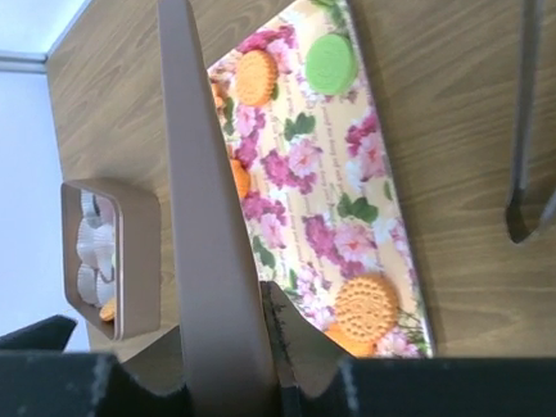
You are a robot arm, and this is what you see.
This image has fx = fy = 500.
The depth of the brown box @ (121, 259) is 58.0 cm.
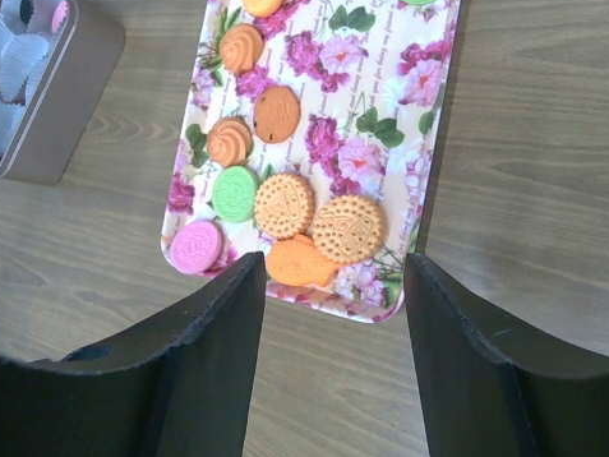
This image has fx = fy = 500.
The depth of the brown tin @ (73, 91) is 48.5 cm.
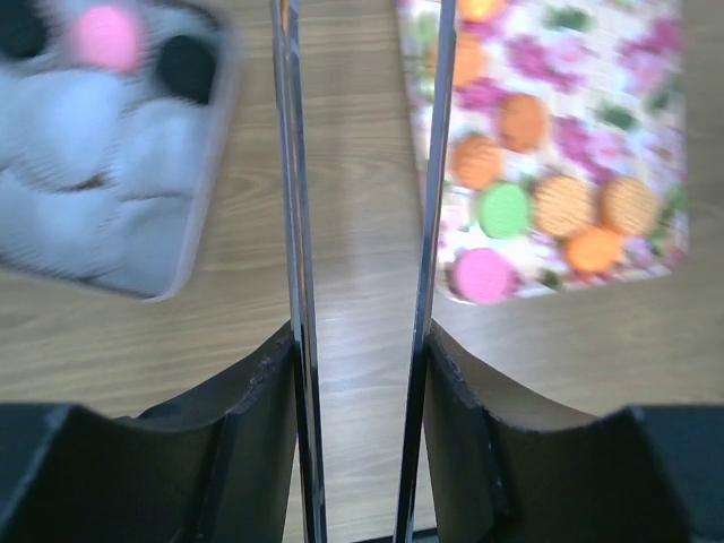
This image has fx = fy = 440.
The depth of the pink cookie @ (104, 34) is 27.8 cm.
